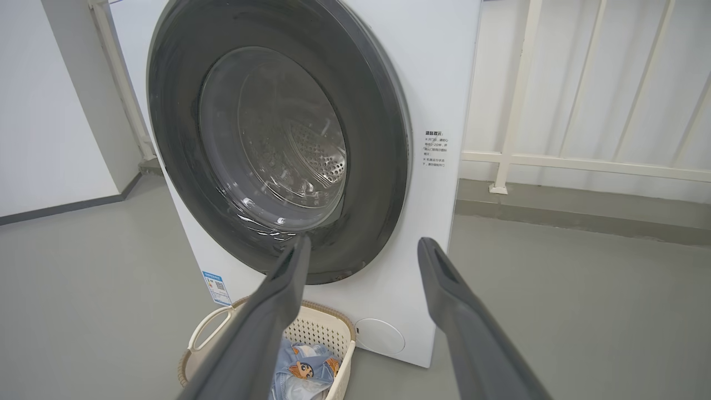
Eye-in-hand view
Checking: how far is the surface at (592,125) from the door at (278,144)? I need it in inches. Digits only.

45.1

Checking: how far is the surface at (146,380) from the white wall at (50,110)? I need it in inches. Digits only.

54.0

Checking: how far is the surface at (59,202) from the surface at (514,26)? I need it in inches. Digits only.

85.8

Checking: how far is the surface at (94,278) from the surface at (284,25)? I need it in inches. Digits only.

40.7

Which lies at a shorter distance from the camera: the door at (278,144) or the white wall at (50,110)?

door

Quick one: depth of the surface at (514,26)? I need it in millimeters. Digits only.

930

